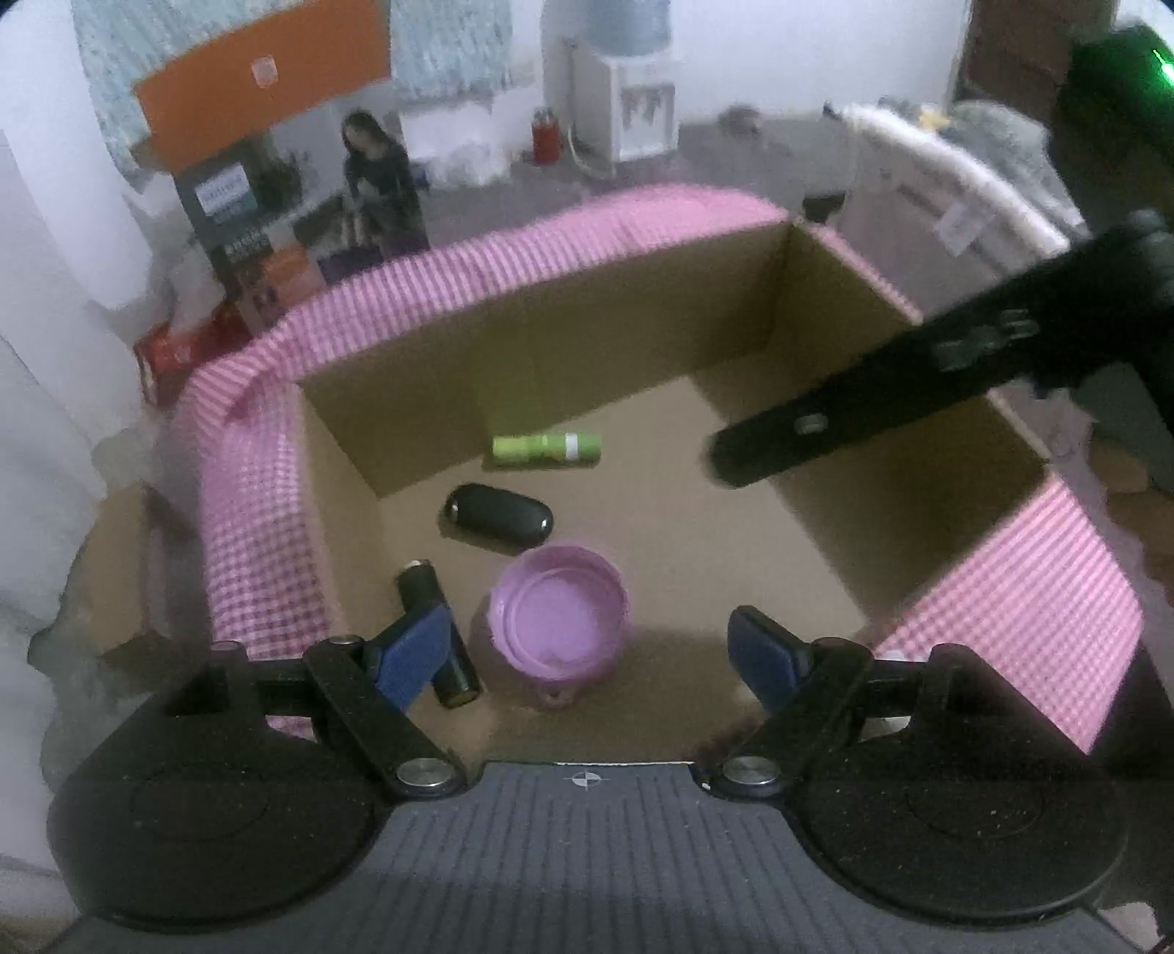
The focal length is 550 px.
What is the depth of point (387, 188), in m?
0.91
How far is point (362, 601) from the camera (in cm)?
20.4
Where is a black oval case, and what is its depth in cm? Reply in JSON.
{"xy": [499, 514], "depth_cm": 30.1}
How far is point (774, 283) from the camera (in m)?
0.34
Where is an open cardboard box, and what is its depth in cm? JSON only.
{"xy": [556, 346], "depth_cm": 30.3}
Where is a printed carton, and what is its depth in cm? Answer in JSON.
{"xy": [293, 220], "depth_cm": 83.7}
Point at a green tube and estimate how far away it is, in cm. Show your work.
Location: (547, 447)
Endpoints: (491, 449), (601, 448)
Span in pixels = √((601 − 491)² + (449 − 448)²) = 110 px
Real span ≈ 6.6 cm
Depth = focal length × real span / span in pixels = 550 × 6.6 / 110 = 33.0 cm
